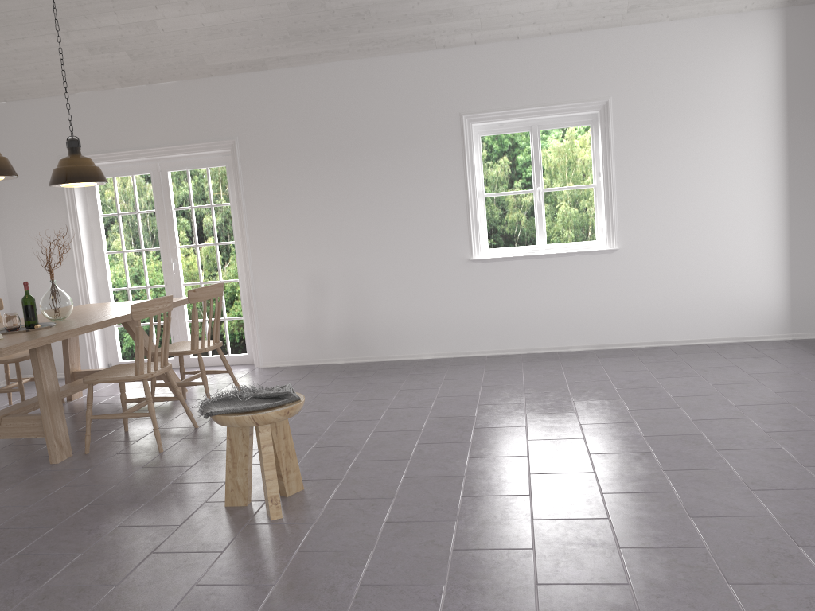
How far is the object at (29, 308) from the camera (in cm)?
462.4
